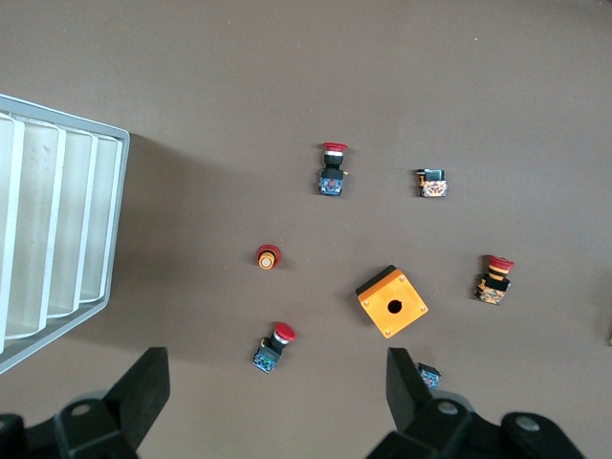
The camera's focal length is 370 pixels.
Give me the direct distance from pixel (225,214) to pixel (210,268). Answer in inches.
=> About 3.6 inches apart.
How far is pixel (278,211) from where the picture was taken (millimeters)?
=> Its depth is about 597 millimeters.
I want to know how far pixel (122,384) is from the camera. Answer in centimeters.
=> Maybe 12.1 centimeters.
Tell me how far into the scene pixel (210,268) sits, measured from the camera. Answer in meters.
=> I'd say 0.608 meters.
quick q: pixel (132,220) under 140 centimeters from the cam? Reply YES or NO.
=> YES
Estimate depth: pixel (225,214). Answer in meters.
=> 0.596 meters.
